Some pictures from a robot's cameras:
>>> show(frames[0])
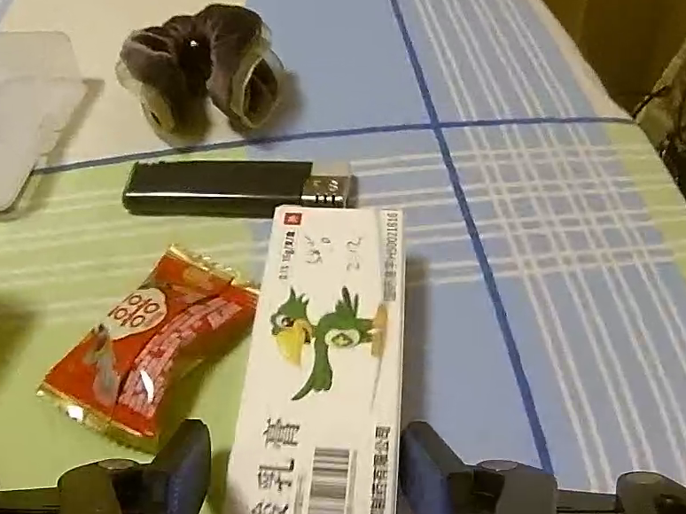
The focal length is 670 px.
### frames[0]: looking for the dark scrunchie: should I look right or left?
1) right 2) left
2

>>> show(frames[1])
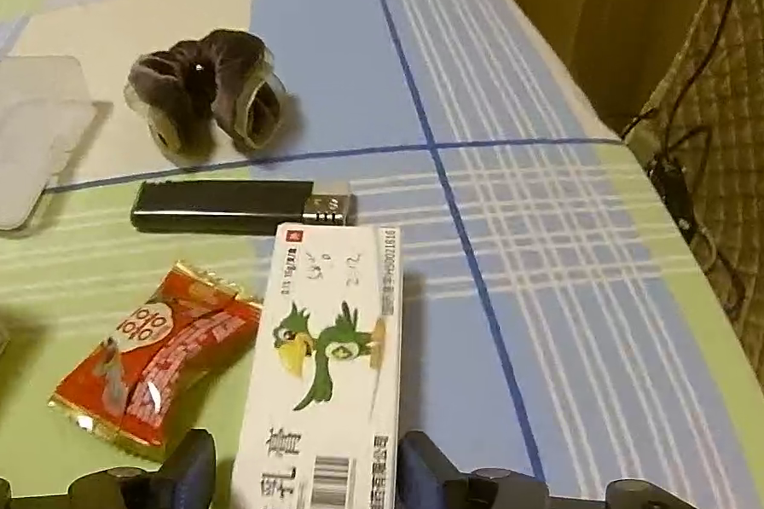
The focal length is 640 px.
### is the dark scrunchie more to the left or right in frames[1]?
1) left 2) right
1

